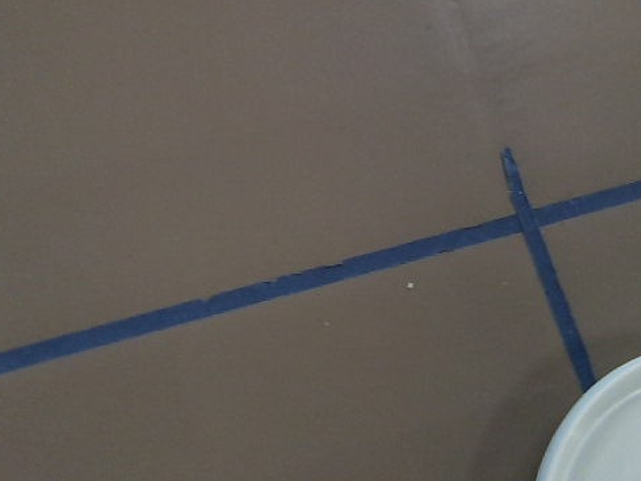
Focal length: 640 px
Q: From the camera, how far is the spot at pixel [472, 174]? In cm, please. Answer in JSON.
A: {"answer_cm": 32.2}
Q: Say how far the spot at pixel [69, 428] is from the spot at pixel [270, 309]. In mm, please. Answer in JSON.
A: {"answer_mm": 103}
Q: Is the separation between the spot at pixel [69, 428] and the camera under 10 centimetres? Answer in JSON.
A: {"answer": false}
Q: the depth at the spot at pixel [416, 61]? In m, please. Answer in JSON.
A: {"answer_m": 0.336}
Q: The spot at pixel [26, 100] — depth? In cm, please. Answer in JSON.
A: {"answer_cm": 32.4}
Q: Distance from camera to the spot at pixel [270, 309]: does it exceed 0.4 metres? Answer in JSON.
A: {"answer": false}
